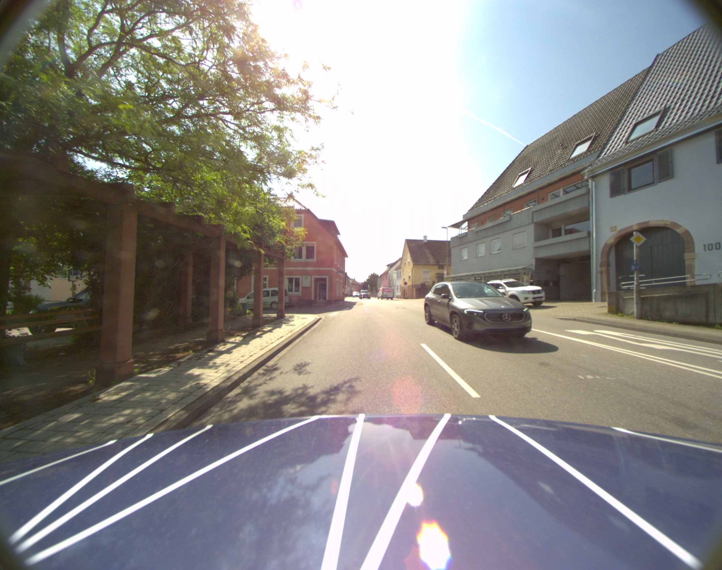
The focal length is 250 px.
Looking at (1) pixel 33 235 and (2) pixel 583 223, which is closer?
(1) pixel 33 235

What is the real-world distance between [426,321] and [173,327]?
28.5 ft

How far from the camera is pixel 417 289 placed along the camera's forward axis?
37.9 m

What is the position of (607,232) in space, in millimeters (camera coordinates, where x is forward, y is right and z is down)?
(14029, 13584, -3076)

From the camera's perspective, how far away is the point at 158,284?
803 cm

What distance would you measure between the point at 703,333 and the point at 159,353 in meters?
15.7

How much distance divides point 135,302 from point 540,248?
22242mm

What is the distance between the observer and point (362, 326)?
1044 centimetres

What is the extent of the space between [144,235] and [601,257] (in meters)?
20.6

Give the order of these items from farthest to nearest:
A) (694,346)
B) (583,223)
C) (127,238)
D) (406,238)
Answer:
(406,238) → (583,223) → (694,346) → (127,238)

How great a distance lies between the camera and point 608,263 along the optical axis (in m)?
14.0

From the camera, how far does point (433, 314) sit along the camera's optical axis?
8.44 metres

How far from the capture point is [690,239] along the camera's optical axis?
11.0 meters

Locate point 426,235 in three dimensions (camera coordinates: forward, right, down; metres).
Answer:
(43.44, 10.94, -8.90)

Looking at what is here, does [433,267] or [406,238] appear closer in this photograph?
[433,267]

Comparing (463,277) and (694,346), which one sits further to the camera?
(463,277)

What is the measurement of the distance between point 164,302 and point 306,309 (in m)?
11.9

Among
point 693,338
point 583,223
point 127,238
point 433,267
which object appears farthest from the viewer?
point 433,267

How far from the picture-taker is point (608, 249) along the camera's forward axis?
14004 mm

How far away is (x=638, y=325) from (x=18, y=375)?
16823mm

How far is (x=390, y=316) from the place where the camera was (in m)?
13.2

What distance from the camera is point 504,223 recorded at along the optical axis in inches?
834

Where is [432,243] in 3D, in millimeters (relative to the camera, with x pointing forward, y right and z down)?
(43911, 12169, -7577)
